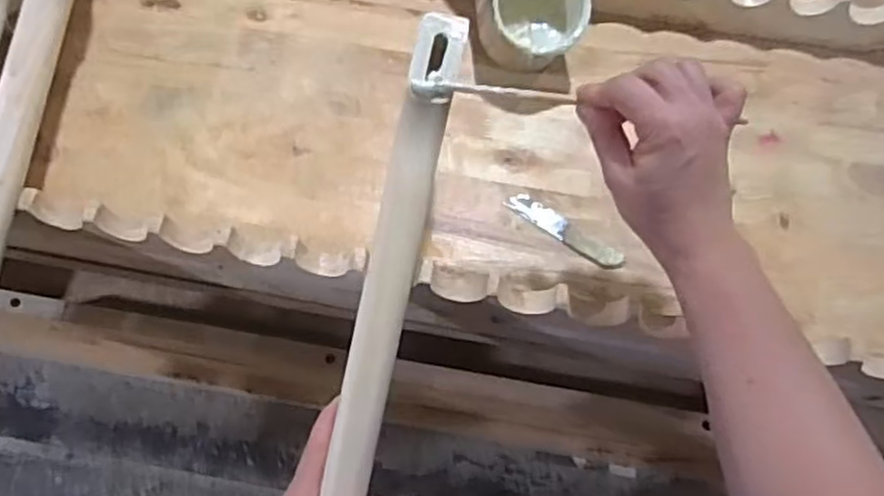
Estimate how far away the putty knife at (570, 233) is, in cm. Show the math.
Edges: (509, 197), (620, 268)
Real size across the view ≈ 10.6 cm
Size in the image = √((620 - 509)² + (268 - 197)²) = 132 px
Focal length ≈ 730 px
Depth = focal length · real size / size in the image = 730 · 10.6 / 132 = 58.6 cm
